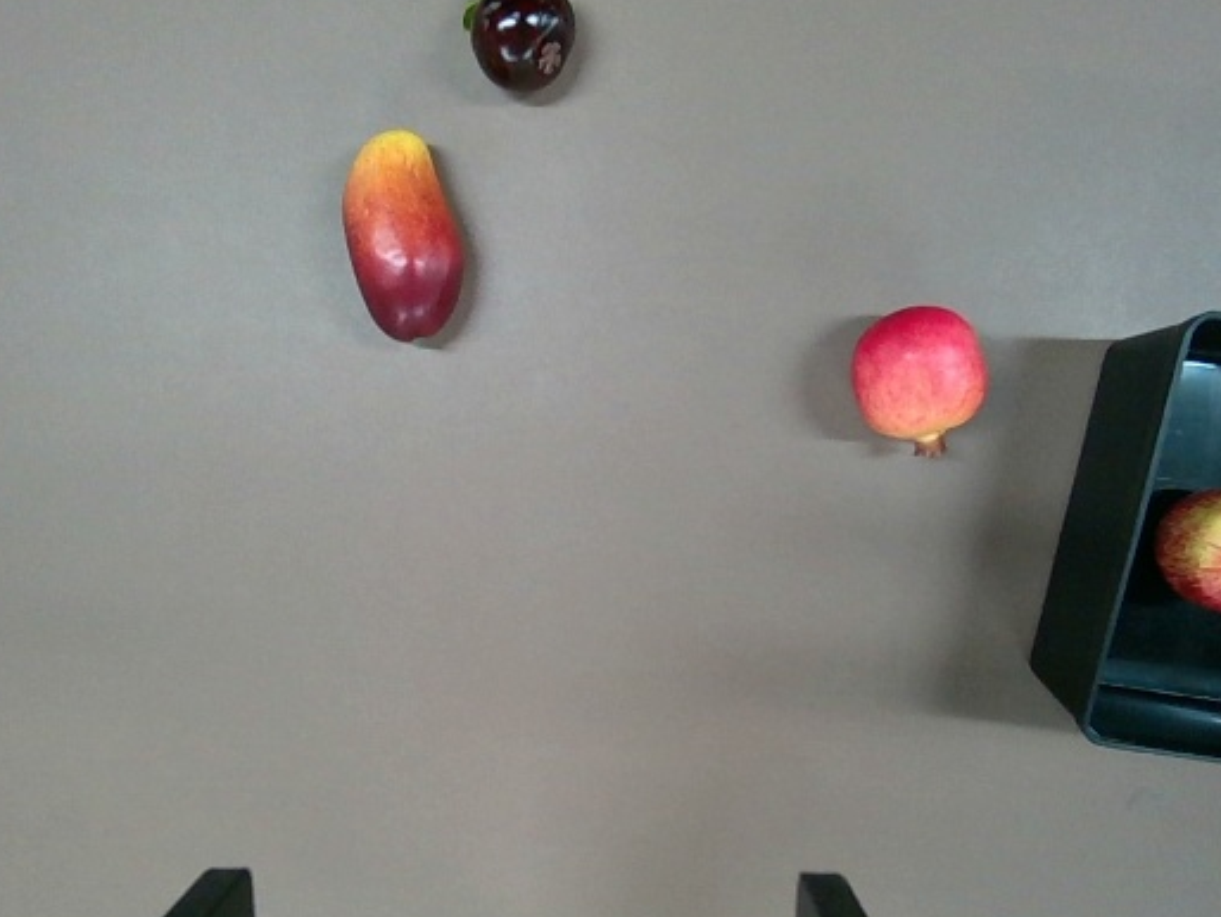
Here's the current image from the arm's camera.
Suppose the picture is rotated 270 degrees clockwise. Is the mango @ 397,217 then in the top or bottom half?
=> bottom
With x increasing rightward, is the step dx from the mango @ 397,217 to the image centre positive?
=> yes
